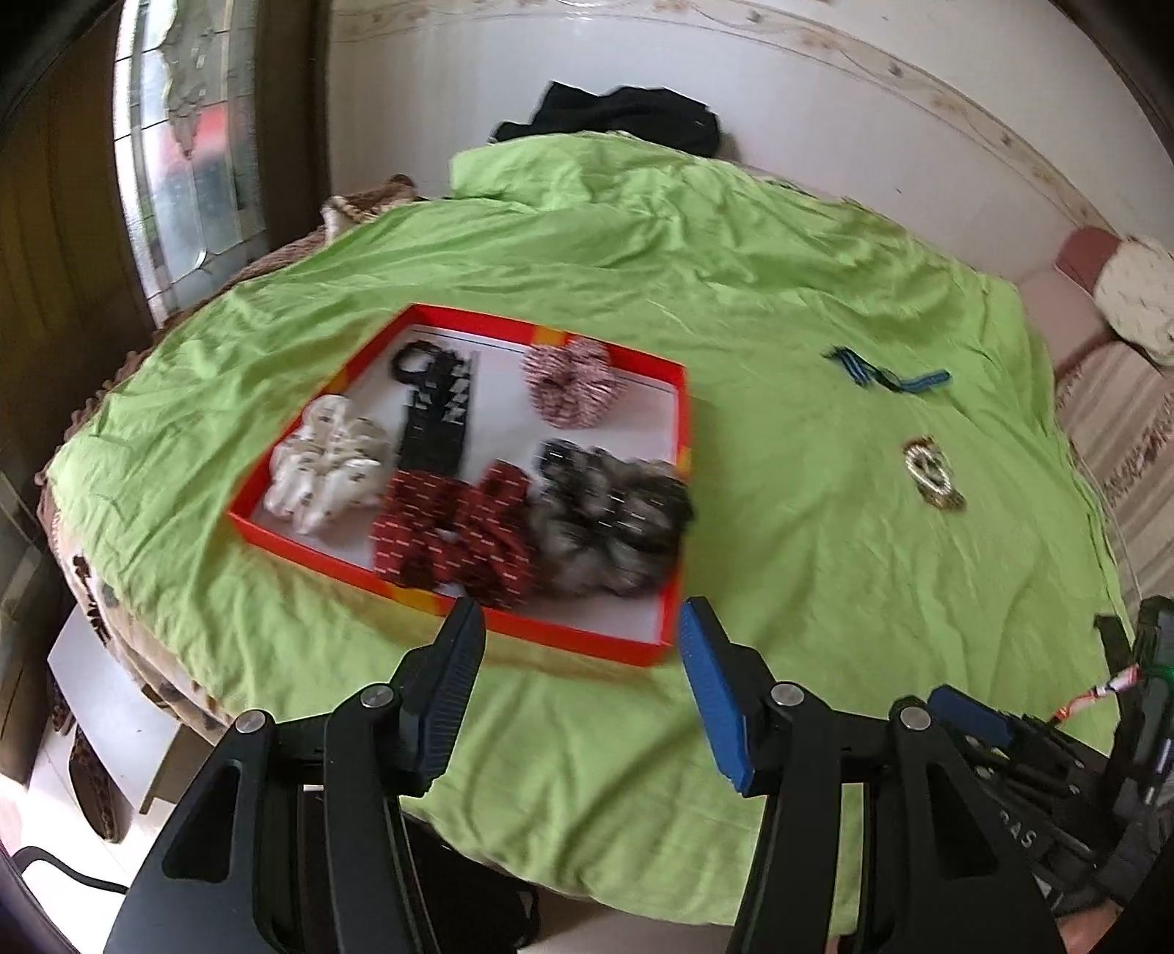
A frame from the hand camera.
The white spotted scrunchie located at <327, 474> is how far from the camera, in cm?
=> 24.1 cm.
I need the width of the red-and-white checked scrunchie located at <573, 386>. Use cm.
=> 6.6 cm.
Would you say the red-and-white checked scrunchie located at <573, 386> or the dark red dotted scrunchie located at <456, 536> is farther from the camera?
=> The red-and-white checked scrunchie.
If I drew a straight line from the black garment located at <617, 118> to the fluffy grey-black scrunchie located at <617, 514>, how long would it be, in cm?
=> 75.6 cm.
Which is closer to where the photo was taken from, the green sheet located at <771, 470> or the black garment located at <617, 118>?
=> The green sheet.
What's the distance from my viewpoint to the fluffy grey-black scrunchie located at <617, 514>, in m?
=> 0.227 m.
